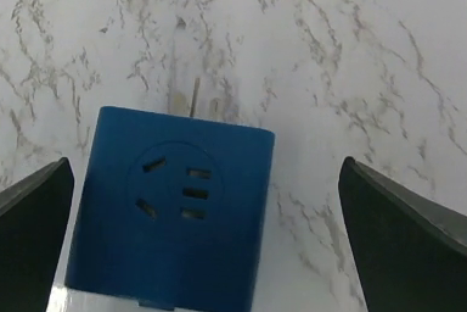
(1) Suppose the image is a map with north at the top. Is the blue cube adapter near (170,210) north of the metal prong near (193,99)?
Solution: No
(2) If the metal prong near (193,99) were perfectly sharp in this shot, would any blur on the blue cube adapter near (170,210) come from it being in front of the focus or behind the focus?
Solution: In front of the focus
